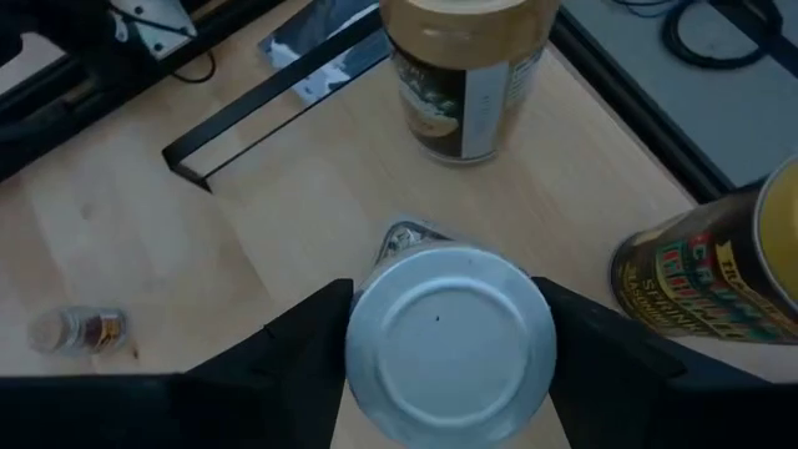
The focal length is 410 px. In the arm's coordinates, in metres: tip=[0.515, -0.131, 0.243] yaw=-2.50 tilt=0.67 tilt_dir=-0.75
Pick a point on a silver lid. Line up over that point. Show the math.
Silver lid: pixel (450, 327)
Going straight down, the gripper lands at: (441, 294)
Error right in the image ≈ 0.003 m
Error up in the image ≈ -0.011 m
Image right, in the arm's axes = (cos(yaw), sin(yaw)) = (cos(-2.50), sin(-2.50)) = (-0.801, -0.598)
Image up, in the arm's axes = (-sin(yaw), cos(yaw)) = (0.598, -0.801)
Move = error right * image right + error up * image up = 0.003 * (-0.801, -0.598) + (-0.011) * (0.598, -0.801) = (-0.009, 0.007) m
Goal = tip + move = (0.515, -0.131) + (-0.009, 0.007) = (0.506, -0.124) m
Distance to move = sqrt((-0.009)^2 + 0.007^2) = 0.011 m
Lined up already (within 0.02 m)? 0.011 < 0.02, so yes
